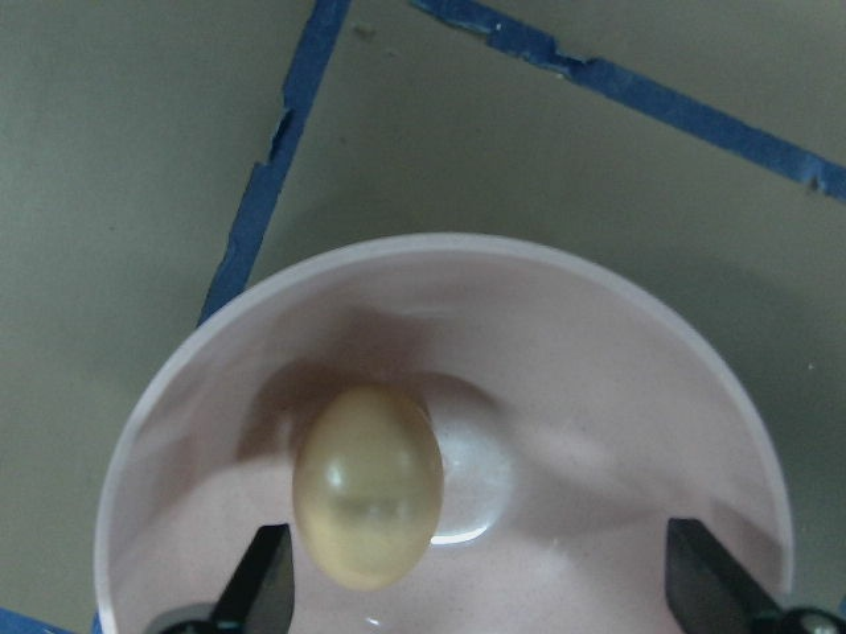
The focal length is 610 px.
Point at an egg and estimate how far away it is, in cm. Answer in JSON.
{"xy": [368, 469], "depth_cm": 15.9}
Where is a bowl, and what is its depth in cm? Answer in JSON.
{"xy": [591, 422], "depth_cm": 18.0}
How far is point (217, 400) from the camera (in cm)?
15.0
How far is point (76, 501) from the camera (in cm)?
19.9
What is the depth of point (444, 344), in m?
0.180
